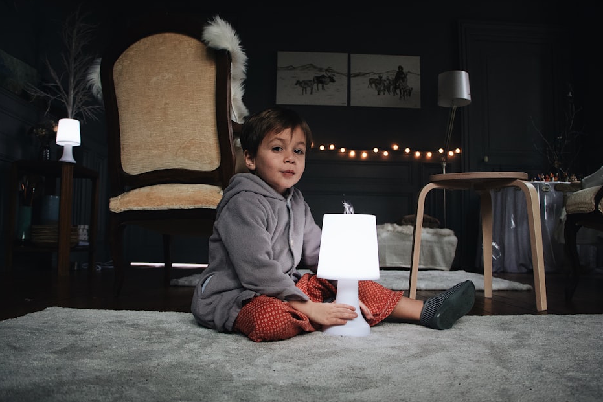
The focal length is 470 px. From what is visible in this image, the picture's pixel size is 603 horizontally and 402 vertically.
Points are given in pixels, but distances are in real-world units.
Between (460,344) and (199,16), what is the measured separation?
445 centimetres

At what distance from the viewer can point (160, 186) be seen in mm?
1766

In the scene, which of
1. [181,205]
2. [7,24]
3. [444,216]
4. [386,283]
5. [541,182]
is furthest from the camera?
[444,216]

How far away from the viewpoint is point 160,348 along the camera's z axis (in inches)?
37.5

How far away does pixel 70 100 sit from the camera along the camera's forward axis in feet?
10.4

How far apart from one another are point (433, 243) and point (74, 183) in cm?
286

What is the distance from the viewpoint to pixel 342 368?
0.82m

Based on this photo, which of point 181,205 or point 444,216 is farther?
point 444,216

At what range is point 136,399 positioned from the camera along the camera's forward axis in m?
0.64

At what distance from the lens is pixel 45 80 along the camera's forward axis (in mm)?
3293

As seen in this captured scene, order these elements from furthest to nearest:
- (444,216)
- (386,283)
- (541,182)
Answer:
(444,216) → (541,182) → (386,283)

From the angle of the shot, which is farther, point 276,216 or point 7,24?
point 7,24

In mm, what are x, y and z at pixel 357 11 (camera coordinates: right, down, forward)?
(567, -1934, 4832)

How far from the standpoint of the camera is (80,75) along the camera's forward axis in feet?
11.1

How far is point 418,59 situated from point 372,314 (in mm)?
4043

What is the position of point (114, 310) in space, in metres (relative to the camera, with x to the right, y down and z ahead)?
(-0.57, 0.33, 1.44)

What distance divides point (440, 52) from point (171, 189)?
388 centimetres

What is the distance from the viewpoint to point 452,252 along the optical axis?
3.82 meters

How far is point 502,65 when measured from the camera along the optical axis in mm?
4759

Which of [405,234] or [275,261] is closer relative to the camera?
[275,261]

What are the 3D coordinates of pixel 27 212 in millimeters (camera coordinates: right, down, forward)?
(-1758, 75, 3017)

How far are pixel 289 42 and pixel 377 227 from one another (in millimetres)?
2132

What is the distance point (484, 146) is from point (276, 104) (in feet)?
6.85
